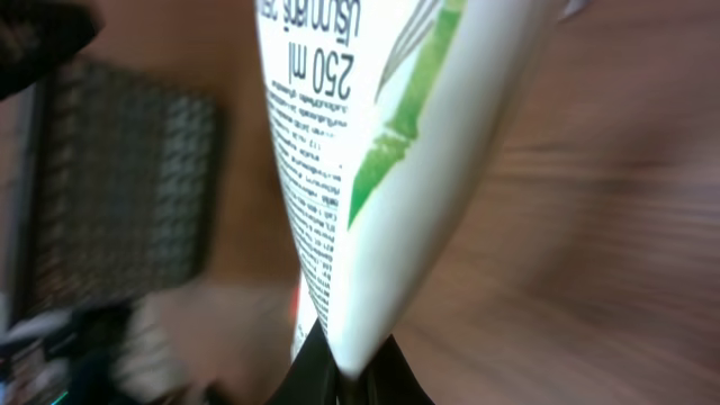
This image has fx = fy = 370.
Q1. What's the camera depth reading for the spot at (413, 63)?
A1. 60 mm.

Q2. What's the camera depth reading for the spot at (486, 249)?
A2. 319 mm.

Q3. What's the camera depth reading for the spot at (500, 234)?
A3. 312 mm.

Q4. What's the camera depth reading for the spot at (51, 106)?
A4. 427 mm.

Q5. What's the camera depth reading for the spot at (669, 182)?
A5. 242 mm.

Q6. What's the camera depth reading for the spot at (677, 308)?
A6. 234 mm.

